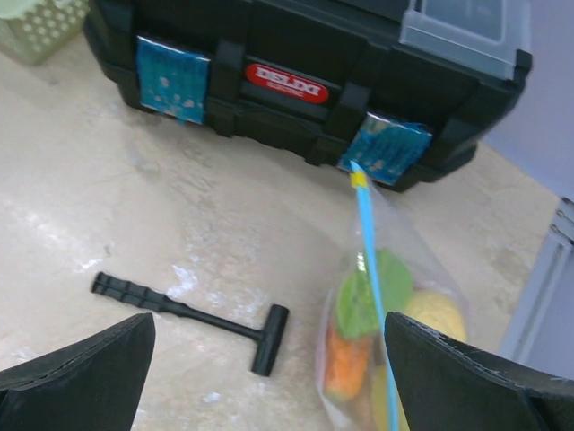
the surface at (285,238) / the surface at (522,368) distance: 377 millimeters.
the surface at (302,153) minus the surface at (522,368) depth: 404 millimeters.
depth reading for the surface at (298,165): 501 millimeters.
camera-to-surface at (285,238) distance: 463 millimeters.
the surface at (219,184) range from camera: 469 millimeters.
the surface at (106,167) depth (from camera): 445 millimeters.
